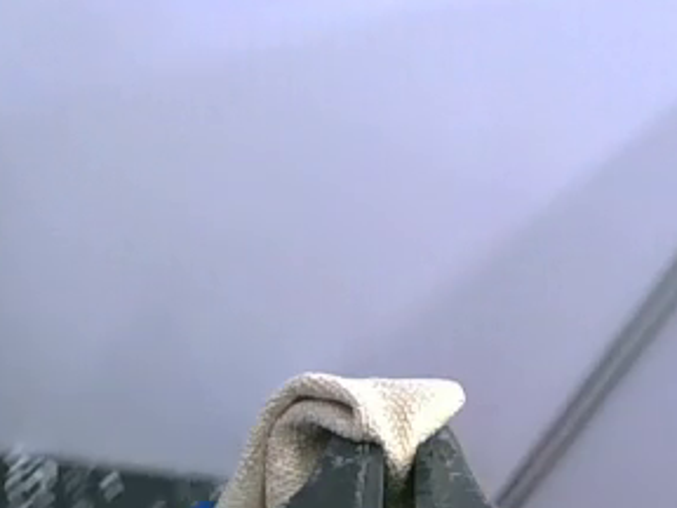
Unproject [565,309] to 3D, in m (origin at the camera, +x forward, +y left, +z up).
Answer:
(1.054, -0.266, -0.065)

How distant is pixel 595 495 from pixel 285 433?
1.08 m

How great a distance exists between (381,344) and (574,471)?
36.9cm

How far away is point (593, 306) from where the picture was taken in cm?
106.7

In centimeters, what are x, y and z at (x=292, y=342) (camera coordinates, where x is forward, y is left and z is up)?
(94.5, 4.6, -9.1)

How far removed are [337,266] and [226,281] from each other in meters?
0.11

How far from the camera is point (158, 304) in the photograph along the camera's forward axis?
865 mm

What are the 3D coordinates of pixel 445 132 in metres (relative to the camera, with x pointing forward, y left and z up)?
(0.853, -0.100, 0.111)

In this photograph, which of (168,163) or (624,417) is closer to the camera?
(168,163)

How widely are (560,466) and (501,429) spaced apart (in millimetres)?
113

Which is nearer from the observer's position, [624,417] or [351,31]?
[351,31]

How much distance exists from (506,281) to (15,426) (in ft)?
1.71

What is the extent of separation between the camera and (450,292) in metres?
0.98

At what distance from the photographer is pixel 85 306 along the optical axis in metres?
0.84

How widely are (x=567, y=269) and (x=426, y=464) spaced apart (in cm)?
92.8

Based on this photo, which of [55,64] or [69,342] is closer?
[55,64]

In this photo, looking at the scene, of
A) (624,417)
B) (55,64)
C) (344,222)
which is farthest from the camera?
(624,417)

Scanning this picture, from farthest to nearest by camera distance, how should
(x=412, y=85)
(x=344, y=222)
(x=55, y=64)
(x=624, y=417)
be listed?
(x=624, y=417)
(x=344, y=222)
(x=412, y=85)
(x=55, y=64)

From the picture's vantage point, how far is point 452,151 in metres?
0.87

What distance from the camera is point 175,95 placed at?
2.460 feet

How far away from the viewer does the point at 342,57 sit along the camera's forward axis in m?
0.78

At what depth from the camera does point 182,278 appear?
0.86 metres

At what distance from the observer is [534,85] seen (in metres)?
0.86
